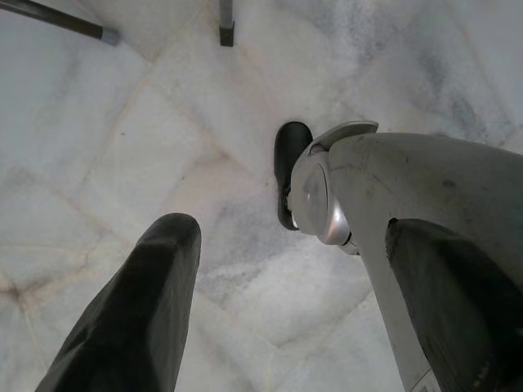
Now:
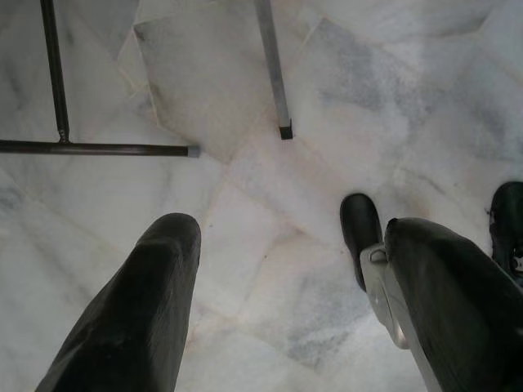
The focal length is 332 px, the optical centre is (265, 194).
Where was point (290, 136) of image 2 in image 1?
[230, 43]
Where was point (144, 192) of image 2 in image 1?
[37, 78]
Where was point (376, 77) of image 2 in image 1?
out of view
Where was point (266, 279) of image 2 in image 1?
[181, 204]
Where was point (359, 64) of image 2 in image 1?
out of view
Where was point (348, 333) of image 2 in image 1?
[260, 270]
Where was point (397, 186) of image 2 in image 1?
[334, 121]
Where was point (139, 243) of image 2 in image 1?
on the gripper
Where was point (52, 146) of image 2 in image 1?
out of view
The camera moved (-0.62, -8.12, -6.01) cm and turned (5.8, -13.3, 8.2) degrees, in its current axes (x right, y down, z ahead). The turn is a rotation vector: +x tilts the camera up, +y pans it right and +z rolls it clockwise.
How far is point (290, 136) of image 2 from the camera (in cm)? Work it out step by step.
Match in image 1: (230, 43)
Lens distortion: small
Without the rotation = (230, 43) rotated by (-5.8, 13.3, -8.2) degrees = (289, 83)
Shift in y = 83 - 136 = -53 px
Pixels from centre = 83 - 194 = -111 px
Depth = (focal length * move down - pixels from centre * move ahead) / shift = (332 * (-8.12) - (-111) * (-6.01)) / (-53) = (-2695.84 - 667.11) / (-53) = -3362.95 / (-53) = 63.5 cm
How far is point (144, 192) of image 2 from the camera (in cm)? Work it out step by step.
Match in image 1: (37, 78)
Lens distortion: small
Without the rotation = (37, 78) rotated by (-5.8, 13.3, -8.2) degrees = (130, 149)
Shift in y = 149 - 192 = -43 px
Pixels from centre = 149 - 194 = -45 px
Depth = (focal length * move down - pixels from centre * move ahead) / shift = (332 * (-8.12) - (-45) * (-6.01)) / (-43) = (-2695.84 - 270.45) / (-43) = -2966.29 / (-43) = 69.0 cm
